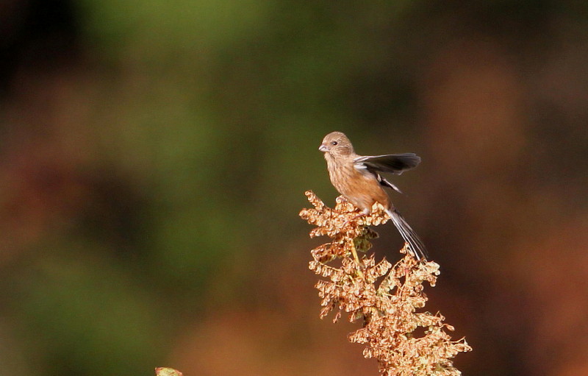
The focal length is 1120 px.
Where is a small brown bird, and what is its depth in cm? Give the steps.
Pixel: (370, 182)
Edges: (327, 135), (425, 257)
Size in pixels = √((425 - 327)² + (257 - 135)²) = 156 px
Physical size ≈ 13.5 cm
Distance from the camera = focal length · physical size / size in pixels = 1120 · 13.5 / 156 = 96.9 cm
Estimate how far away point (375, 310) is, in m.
0.677
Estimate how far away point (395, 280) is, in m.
0.690
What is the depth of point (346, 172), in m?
0.983
